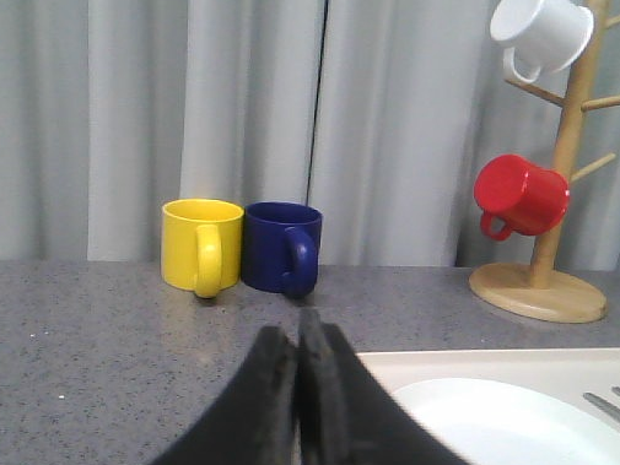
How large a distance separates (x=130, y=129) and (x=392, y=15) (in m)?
0.318

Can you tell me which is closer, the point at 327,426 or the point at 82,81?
the point at 327,426

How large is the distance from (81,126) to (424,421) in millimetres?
487

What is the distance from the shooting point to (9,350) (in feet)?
1.621

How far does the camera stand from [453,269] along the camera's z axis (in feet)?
2.570

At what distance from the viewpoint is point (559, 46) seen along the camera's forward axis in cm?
58.0

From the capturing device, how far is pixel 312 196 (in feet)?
2.354

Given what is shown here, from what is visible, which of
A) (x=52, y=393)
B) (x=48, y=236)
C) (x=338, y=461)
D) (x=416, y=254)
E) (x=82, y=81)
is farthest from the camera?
(x=416, y=254)

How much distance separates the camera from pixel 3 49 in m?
0.625

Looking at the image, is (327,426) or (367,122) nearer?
(327,426)

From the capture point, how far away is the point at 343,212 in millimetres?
739

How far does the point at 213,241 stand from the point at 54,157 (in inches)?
9.19

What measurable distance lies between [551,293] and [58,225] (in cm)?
57.8

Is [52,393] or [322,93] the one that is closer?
[52,393]

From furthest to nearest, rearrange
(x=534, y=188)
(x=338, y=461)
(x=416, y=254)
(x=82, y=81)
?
(x=416, y=254) → (x=82, y=81) → (x=534, y=188) → (x=338, y=461)

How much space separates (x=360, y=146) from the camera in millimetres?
718

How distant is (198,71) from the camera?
0.653 metres

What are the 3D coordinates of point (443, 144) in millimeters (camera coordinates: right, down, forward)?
(160, -106, 725)

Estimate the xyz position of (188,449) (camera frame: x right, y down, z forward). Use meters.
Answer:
(-0.014, 0.026, 0.072)

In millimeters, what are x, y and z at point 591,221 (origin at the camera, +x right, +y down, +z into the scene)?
(372, -15, 812)

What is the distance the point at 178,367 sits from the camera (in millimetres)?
492

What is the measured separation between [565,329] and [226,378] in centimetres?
36.7

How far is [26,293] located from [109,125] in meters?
0.198
